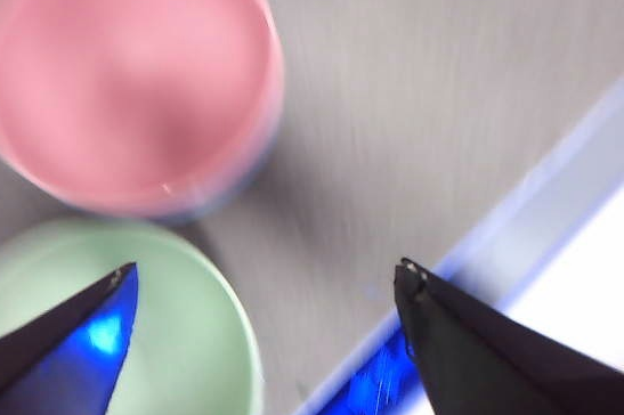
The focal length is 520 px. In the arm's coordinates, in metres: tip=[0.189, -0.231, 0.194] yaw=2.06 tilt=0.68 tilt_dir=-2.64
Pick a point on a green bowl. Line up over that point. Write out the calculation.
Green bowl: pixel (168, 354)
Going straight down, the gripper lands at: (272, 316)
Error right in the picture ≈ -0.061 m
Error up in the picture ≈ -0.021 m
Picture right, in the arm's axes = (cos(yaw), sin(yaw)) = (cos(2.06), sin(2.06)) = (-0.470, 0.883)
Picture up, in the arm's axes = (-sin(yaw), cos(yaw)) = (-0.883, -0.470)
Move = error right · picture right + error up · picture up = -0.061 · (-0.470, 0.883) + (-0.021) · (-0.883, -0.470) = (0.047, -0.044) m
New position = tip + move = (0.189, -0.231) + (0.047, -0.044) = (0.236, -0.275) m
Distance to move = √(0.047² + (-0.044)²) = 0.064 m
Lined up before the move (within 0.02 m)? 0.064 ≥ 0.02, so no
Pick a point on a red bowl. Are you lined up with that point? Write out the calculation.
Red bowl: pixel (127, 70)
Going straight down, the gripper lands at: (272, 316)
Error right in the picture ≈ -0.089 m
Error up in the picture ≈ 0.147 m
Picture right, in the arm's axes = (cos(yaw), sin(yaw)) = (cos(2.06), sin(2.06)) = (-0.470, 0.883)
Picture up, in the arm's axes = (-sin(yaw), cos(yaw)) = (-0.883, -0.470)
Move = error right · picture right + error up · picture up = -0.089 · (-0.470, 0.883) + 0.147 · (-0.883, -0.470) = (-0.088, -0.148) m
New position = tip + move = (0.189, -0.231) + (-0.088, -0.148) = (0.101, -0.379) m
Distance to move = √((-0.088)² + (-0.148)²) = 0.172 m
Lined up (within 0.02 m)? 0.172 ≥ 0.02, so no
